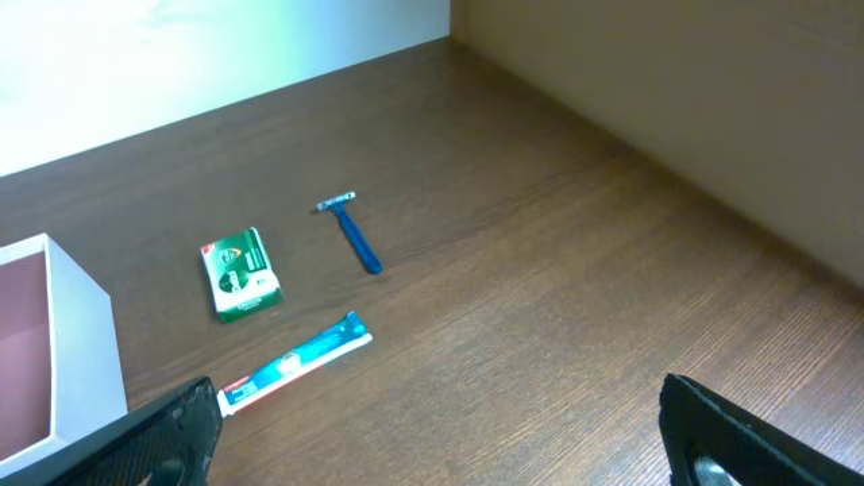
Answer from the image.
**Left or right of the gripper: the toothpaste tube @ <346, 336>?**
Left.

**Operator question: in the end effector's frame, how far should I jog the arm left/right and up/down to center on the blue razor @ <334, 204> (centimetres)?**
Left by 11.0 centimetres, down by 9.8 centimetres.

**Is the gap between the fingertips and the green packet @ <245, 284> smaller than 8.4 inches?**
Nope.

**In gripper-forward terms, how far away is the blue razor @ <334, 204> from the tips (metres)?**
0.401 metres.

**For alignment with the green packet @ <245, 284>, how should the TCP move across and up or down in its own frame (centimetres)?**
Left by 17.0 centimetres, down by 13.1 centimetres.

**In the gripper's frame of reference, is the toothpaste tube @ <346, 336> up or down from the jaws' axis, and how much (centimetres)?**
Down by 16.4 centimetres.

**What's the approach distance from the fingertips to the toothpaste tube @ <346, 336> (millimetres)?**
242 millimetres.

